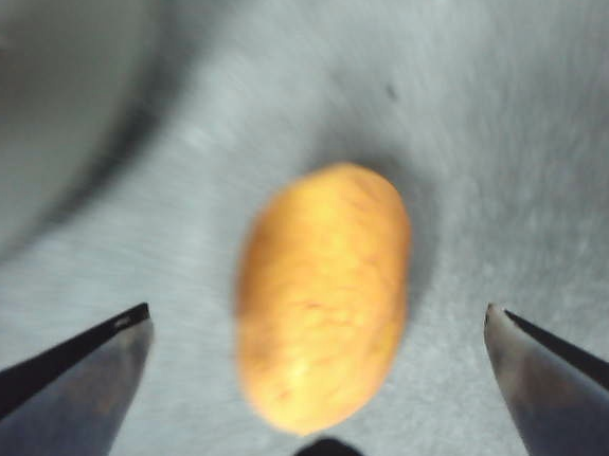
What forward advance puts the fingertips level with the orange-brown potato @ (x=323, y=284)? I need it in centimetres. 1.5
